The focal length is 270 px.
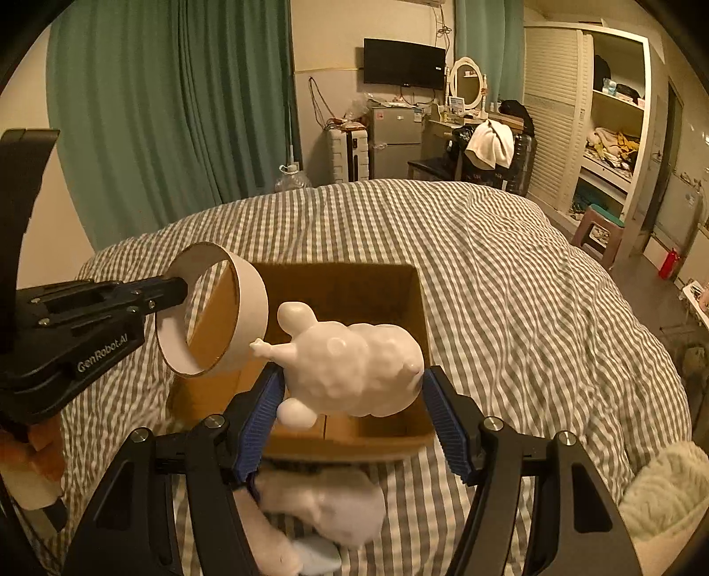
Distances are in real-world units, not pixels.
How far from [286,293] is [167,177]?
1.685 metres

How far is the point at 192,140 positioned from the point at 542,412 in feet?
8.378

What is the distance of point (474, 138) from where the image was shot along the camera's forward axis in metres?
1.171

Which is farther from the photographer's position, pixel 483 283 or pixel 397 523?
pixel 483 283

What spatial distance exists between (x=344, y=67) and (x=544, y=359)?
93.94 inches

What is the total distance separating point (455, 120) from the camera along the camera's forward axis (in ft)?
6.108

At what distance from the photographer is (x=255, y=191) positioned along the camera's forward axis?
222.0cm

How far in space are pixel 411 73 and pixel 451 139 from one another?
42.06 inches

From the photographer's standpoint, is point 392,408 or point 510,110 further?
point 510,110

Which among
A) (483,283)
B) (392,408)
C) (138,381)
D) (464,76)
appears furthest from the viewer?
(464,76)

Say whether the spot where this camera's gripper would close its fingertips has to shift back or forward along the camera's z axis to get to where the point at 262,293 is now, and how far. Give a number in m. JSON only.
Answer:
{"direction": "forward", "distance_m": 0.032}

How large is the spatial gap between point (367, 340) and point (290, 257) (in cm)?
38.4

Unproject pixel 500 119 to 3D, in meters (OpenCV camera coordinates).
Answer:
(1.310, -1.597, 1.816)

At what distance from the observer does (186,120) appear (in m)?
1.552

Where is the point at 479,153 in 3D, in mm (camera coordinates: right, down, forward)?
(653, -751, 1181)

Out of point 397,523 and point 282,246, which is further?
point 282,246

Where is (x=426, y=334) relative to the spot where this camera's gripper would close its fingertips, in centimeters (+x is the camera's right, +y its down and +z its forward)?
(6.2, -0.4, 10.4)

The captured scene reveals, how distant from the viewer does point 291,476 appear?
200mm

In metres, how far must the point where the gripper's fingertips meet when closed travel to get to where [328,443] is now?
0.078

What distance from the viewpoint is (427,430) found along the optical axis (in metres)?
0.187

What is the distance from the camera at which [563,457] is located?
2.01 inches

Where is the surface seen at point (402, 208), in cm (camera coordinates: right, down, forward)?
(10.7, -19.8, 57.9)

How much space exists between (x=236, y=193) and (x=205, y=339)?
2377 mm

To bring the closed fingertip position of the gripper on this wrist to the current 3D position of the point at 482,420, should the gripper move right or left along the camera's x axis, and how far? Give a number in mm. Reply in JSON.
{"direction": "right", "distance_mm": 40}

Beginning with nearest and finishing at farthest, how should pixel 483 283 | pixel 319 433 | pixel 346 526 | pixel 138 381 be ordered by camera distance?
1. pixel 346 526
2. pixel 319 433
3. pixel 138 381
4. pixel 483 283

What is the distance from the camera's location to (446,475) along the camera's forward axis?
0.229 m

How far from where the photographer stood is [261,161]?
2.045m
